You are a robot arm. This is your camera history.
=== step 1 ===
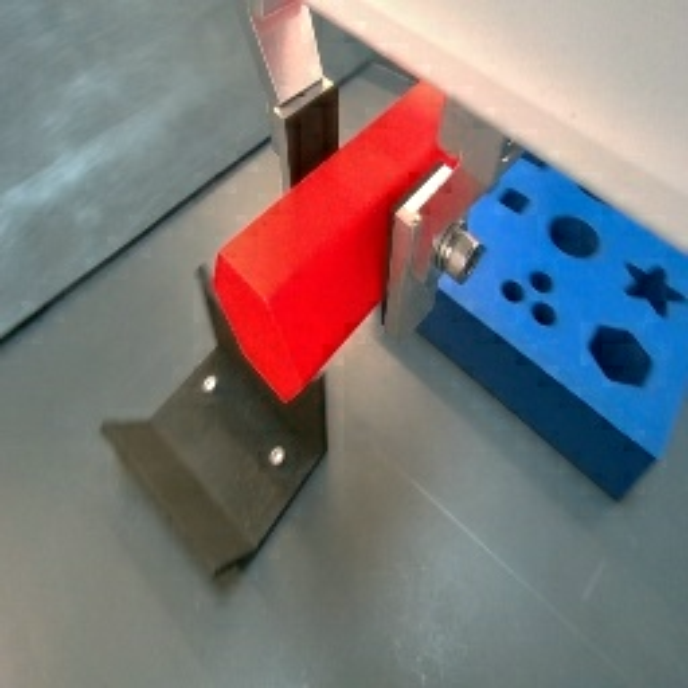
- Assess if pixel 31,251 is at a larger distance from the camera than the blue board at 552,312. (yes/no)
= Yes.
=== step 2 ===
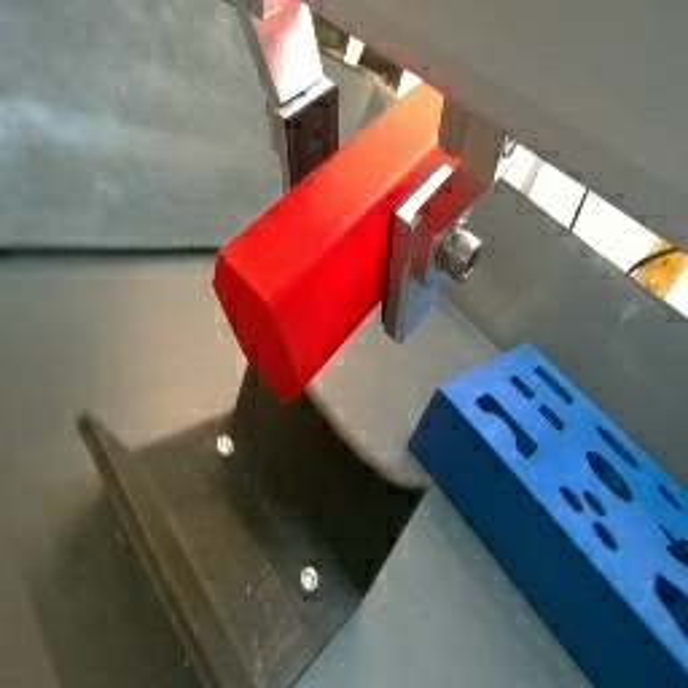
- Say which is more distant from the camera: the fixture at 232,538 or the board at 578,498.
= board
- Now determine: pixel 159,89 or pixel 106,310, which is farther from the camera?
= pixel 159,89
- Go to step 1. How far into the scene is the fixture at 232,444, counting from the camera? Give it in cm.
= 31.4
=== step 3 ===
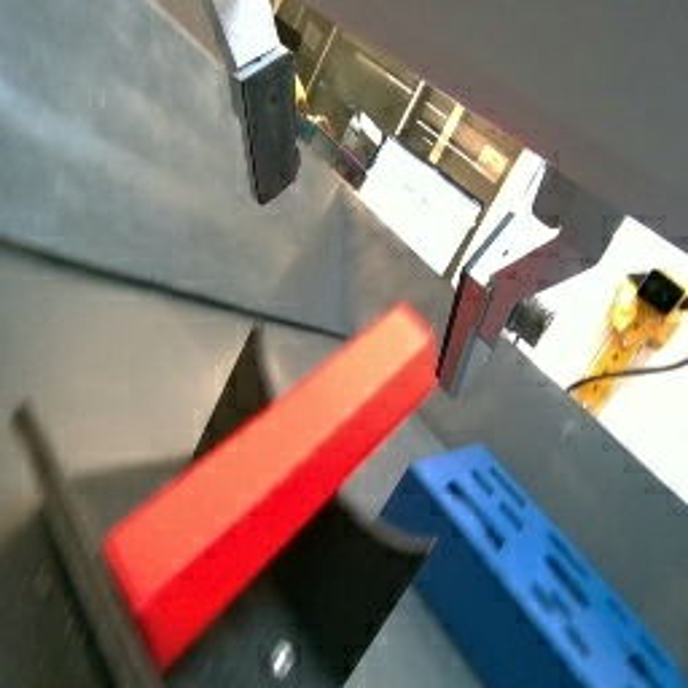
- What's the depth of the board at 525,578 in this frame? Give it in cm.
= 29.0
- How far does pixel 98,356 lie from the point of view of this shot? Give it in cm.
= 25.1
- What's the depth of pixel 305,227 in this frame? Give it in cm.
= 58.3
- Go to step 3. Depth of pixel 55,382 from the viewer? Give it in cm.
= 21.5
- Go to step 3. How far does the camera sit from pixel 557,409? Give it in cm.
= 54.7
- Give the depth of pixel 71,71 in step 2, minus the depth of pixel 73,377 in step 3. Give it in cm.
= 9.3
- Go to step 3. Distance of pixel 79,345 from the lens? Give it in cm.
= 24.7
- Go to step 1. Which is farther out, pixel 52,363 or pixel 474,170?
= pixel 52,363
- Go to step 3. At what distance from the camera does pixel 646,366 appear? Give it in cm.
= 57.2
